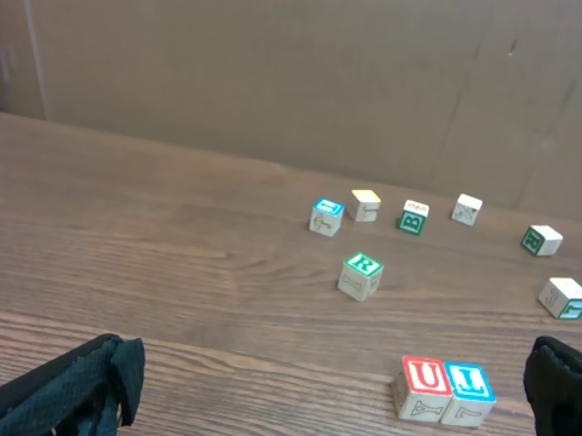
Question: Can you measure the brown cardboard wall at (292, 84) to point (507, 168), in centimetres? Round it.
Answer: ~35 centimetres

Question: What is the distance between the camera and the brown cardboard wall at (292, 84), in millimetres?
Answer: ~568 millimetres

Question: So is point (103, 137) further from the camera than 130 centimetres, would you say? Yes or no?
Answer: no

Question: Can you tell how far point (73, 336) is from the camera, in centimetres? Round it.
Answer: ~30 centimetres

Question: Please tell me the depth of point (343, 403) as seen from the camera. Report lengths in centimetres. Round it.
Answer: ~27 centimetres

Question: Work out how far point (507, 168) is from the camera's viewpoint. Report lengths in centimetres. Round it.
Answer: ~58 centimetres

